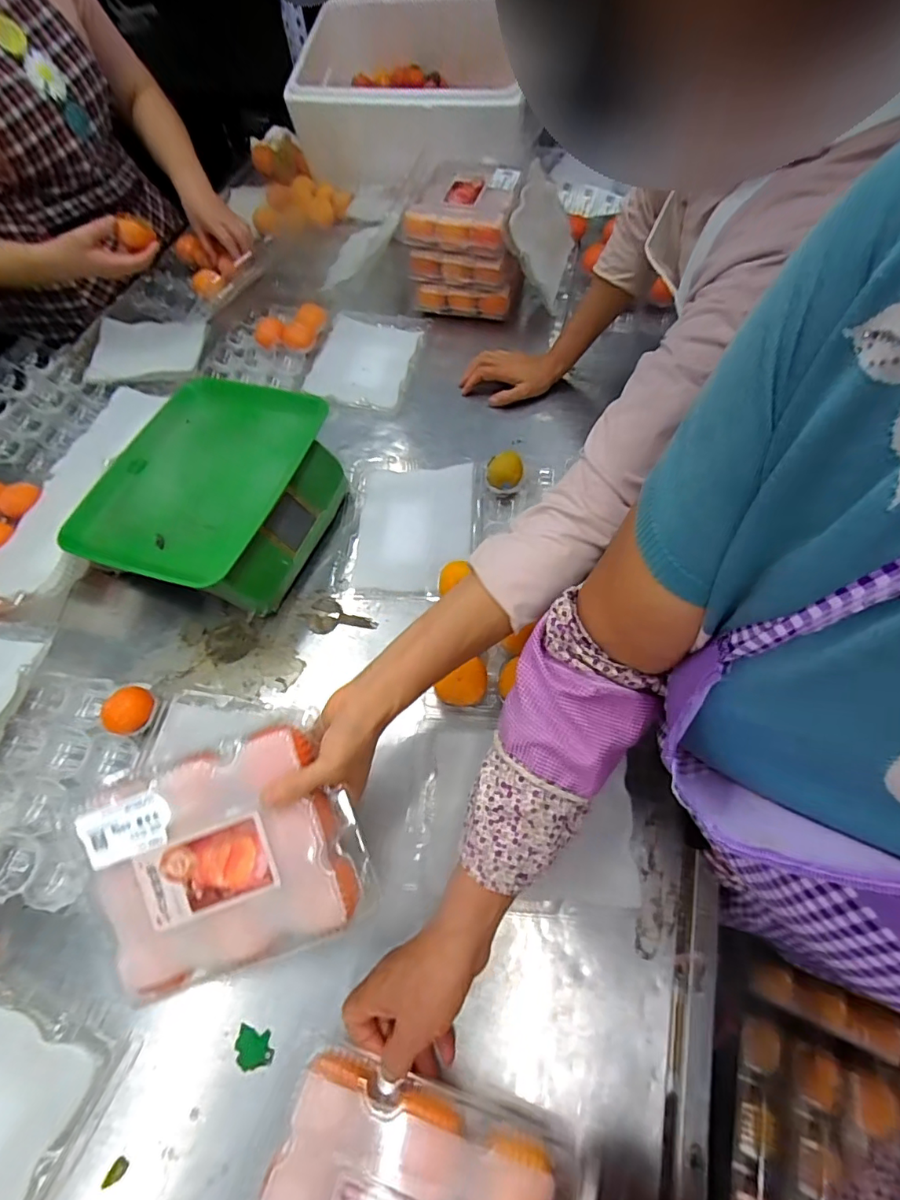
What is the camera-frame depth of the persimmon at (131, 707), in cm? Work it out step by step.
Edges: (100, 710), (154, 710)
Real size parallel to the image plane ≈ 6.0 cm
Apparent size = 154 − 100 = 54 px
Focal length ≈ 510 px
Distance = focal length × real size ÷ apparent size = 510 × 6.0 ÷ 54 = 56.7 cm
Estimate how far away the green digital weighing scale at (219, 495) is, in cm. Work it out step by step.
Edges: (60, 548), (326, 403)
Real size parallel to the image plane ≈ 38.9 cm
Apparent size = √((326 − 60)² + (548 − 403)²) = 303 px
Distance = focal length × real size ÷ apparent size = 510 × 38.9 ÷ 303 = 65.5 cm
